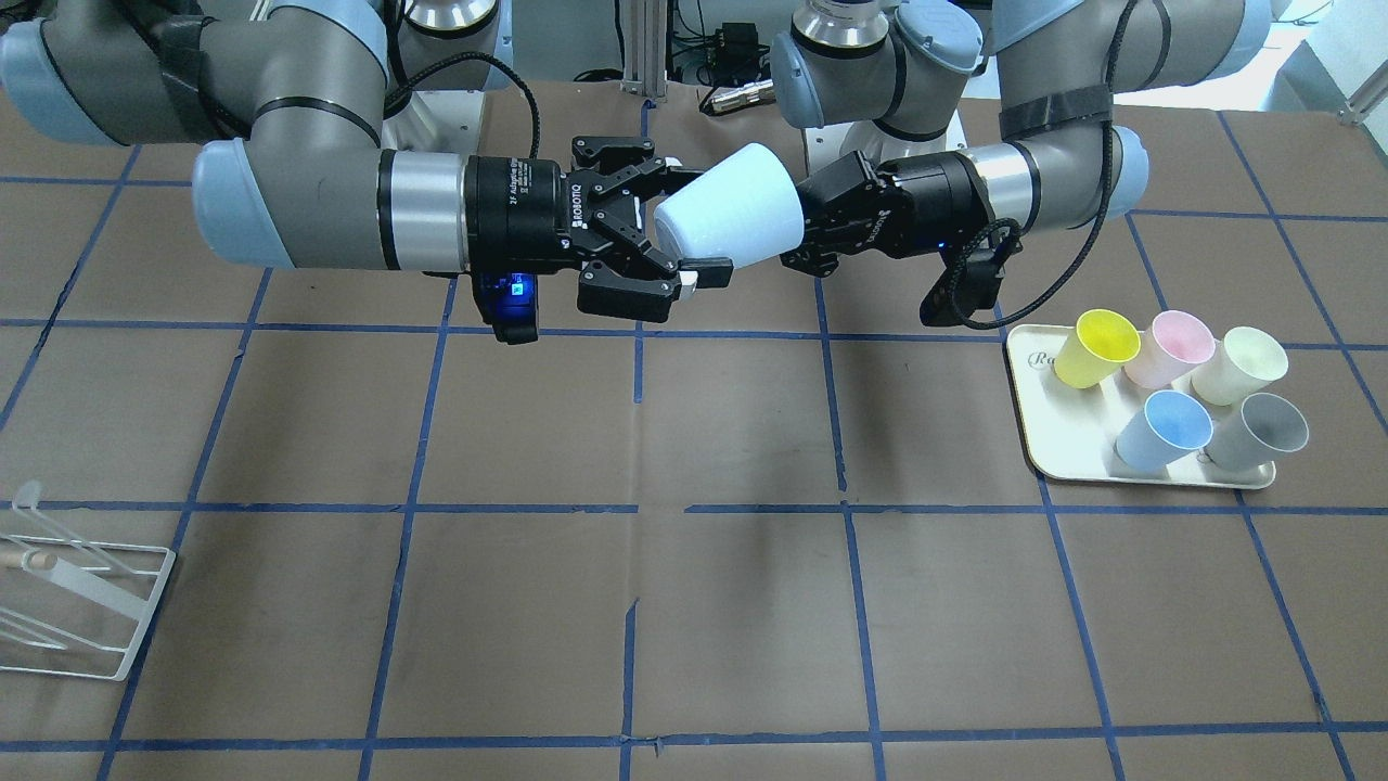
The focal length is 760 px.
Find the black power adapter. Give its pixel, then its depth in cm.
(736, 56), 222.2 cm
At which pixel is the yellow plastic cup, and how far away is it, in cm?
(1093, 351), 89.9 cm
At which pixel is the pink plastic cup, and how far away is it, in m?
(1176, 342), 0.943 m
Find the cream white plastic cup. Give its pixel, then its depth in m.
(1248, 359), 0.937 m
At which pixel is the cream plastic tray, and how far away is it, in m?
(1069, 434), 0.918 m
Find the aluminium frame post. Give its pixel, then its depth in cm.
(644, 22), 109.4 cm
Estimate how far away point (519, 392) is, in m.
0.919
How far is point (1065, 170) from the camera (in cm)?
57.0
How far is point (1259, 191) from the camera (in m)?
1.152
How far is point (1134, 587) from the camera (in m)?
0.833
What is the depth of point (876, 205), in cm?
55.0
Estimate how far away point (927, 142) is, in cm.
103.7
